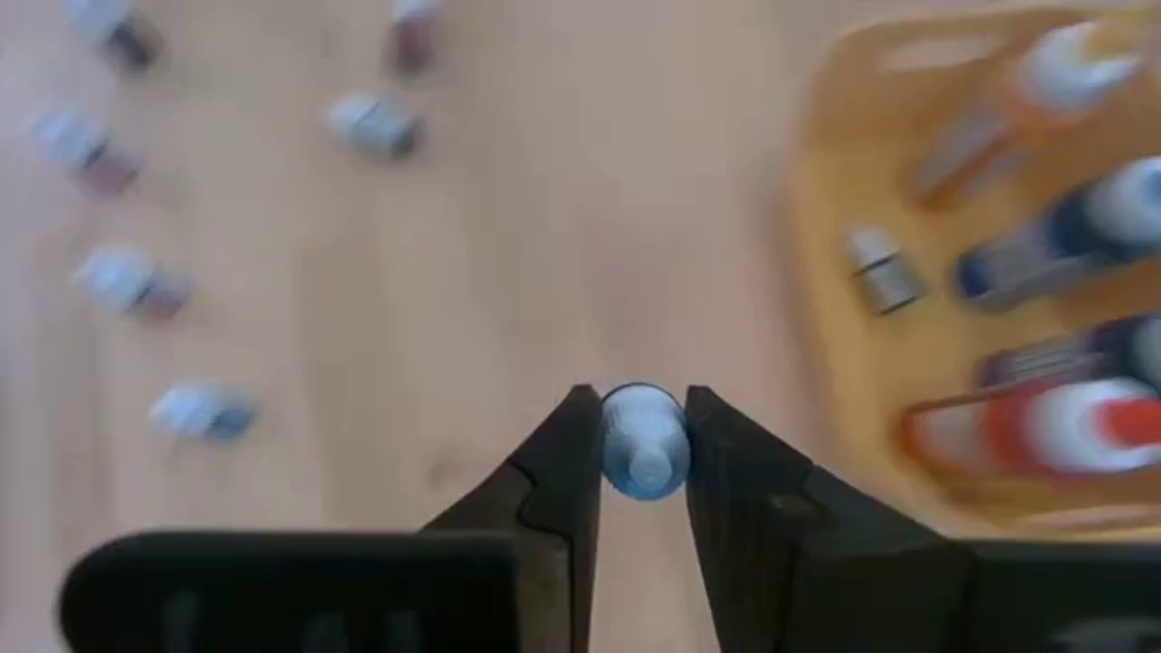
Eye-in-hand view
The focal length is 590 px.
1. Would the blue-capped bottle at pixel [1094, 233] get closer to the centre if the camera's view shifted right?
Yes
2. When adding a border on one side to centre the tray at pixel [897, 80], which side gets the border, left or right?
Right
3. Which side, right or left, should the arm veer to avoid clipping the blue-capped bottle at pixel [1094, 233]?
Left
